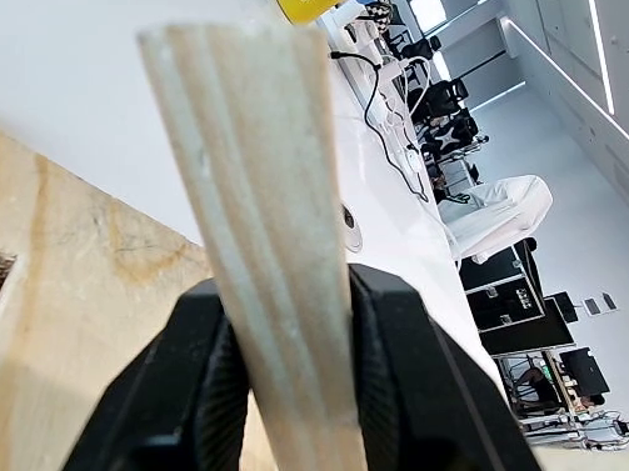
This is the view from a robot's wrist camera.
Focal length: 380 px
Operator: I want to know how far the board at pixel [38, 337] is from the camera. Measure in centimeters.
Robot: 8.8 centimeters
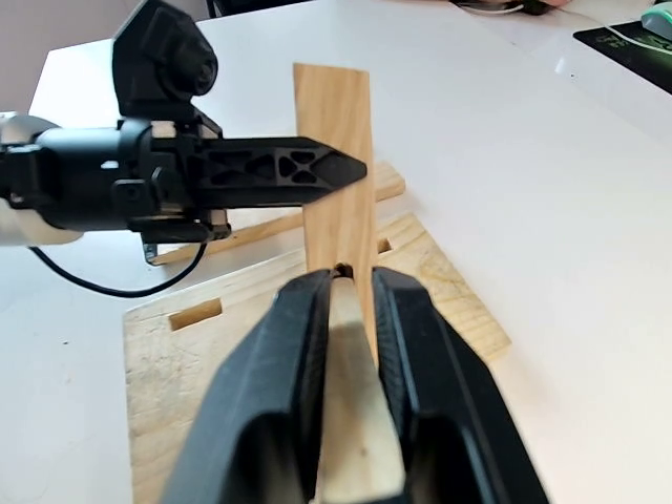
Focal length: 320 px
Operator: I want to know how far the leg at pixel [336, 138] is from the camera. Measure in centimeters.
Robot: 14.9 centimeters
